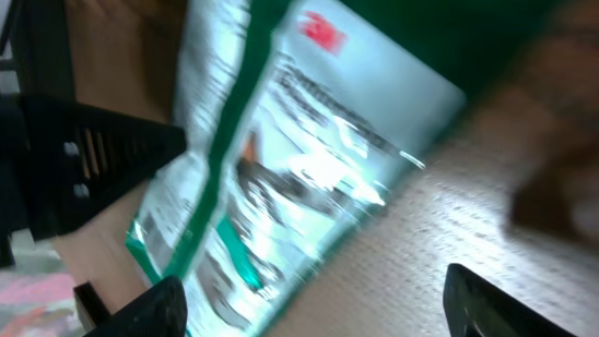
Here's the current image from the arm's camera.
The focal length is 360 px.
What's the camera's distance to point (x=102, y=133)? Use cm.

Around 18.1 cm.

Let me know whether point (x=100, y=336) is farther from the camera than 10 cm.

No.

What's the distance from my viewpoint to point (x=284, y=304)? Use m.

Around 0.190 m.

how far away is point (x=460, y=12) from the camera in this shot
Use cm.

Around 10.0 cm.

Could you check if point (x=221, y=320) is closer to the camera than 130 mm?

No.

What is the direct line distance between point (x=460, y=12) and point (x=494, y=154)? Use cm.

Around 4.2 cm.

